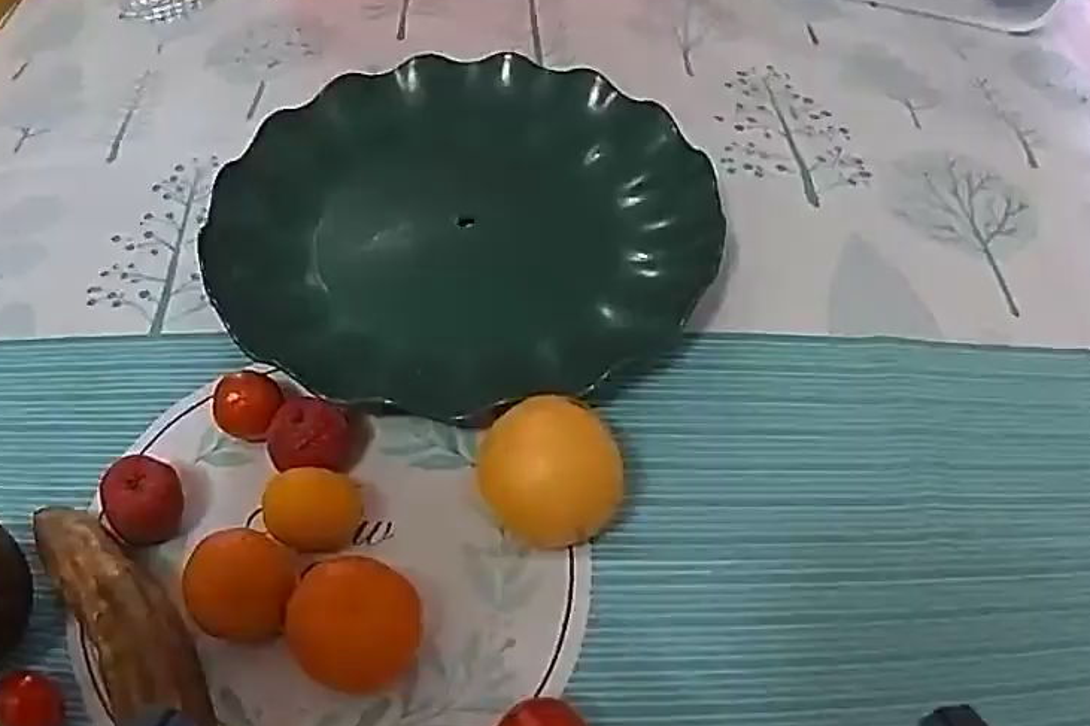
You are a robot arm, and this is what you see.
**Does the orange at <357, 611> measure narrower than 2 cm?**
Nope.

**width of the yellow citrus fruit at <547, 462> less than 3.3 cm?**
Nope.

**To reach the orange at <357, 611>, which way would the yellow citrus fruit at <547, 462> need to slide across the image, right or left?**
left

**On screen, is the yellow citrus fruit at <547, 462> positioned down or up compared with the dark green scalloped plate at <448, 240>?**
down

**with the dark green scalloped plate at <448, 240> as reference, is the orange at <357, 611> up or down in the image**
down

